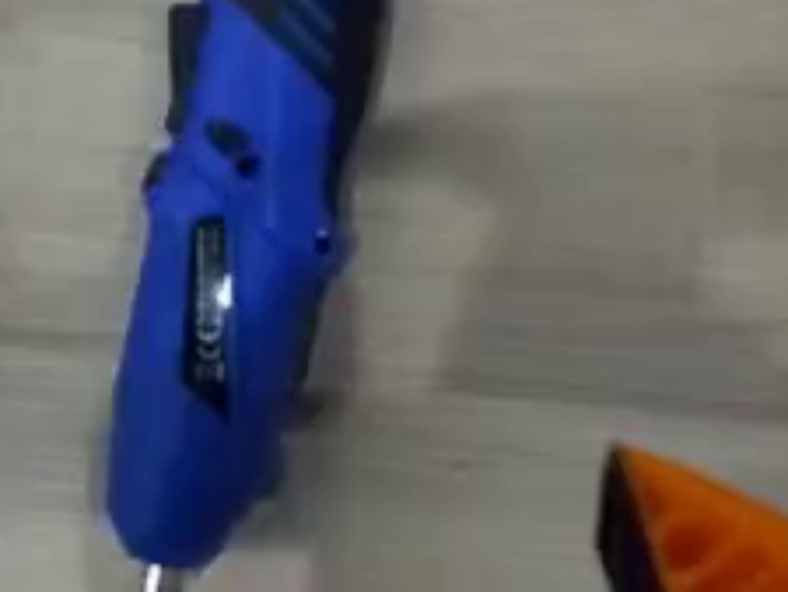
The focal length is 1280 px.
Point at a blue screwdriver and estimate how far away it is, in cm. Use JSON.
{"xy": [278, 33], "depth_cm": 32.6}
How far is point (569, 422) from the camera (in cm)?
37.4
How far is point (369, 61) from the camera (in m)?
0.341
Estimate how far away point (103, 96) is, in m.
0.367
